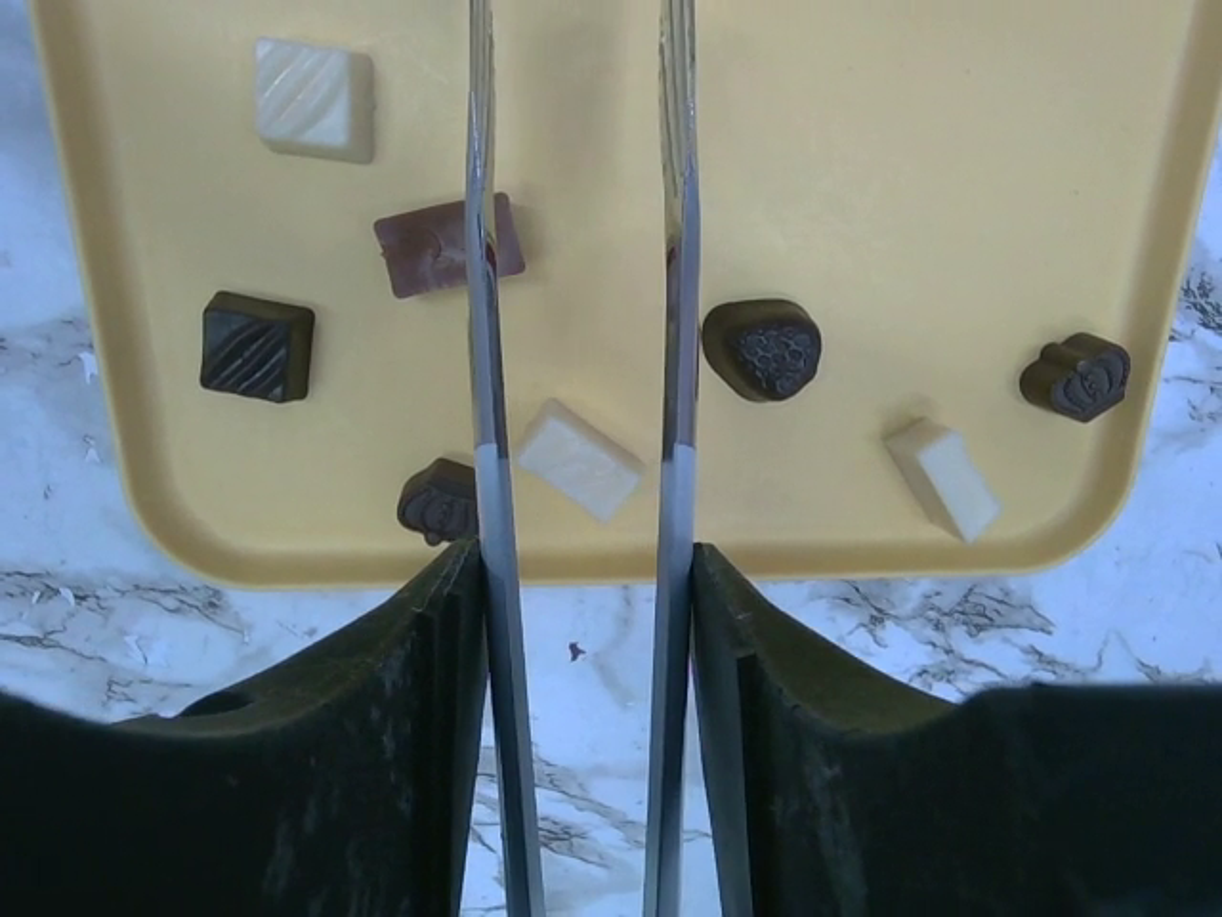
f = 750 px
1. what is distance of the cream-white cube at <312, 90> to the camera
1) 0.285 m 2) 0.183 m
2
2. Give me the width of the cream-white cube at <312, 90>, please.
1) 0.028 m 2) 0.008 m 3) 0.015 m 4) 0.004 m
1
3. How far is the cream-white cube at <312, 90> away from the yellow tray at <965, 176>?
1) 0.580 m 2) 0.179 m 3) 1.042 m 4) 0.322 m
2
